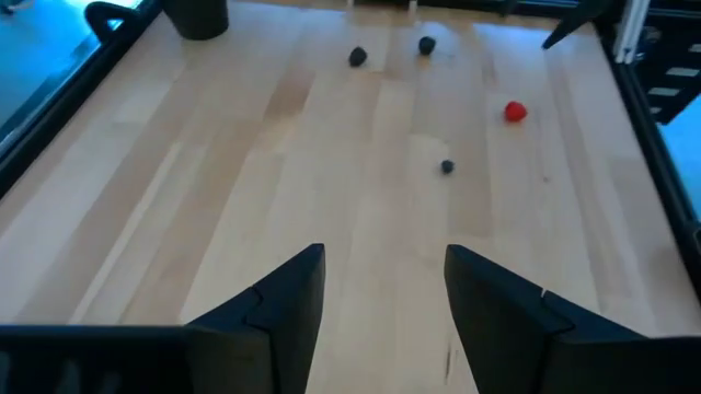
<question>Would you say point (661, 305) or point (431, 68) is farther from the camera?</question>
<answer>point (431, 68)</answer>
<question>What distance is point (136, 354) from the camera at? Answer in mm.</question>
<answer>34</answer>
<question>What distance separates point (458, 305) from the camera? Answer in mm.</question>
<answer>94</answer>
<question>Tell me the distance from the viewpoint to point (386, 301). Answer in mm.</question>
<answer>325</answer>
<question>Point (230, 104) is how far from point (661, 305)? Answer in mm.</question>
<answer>522</answer>
